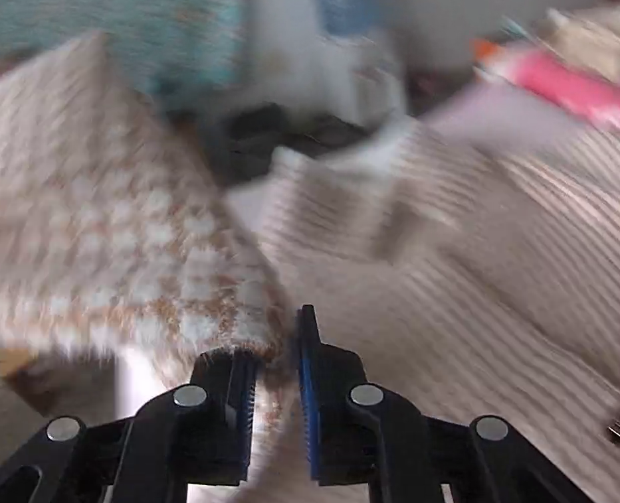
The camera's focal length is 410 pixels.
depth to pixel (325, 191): 39 cm
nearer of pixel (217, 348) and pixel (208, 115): pixel (217, 348)
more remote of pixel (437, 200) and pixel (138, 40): pixel (138, 40)
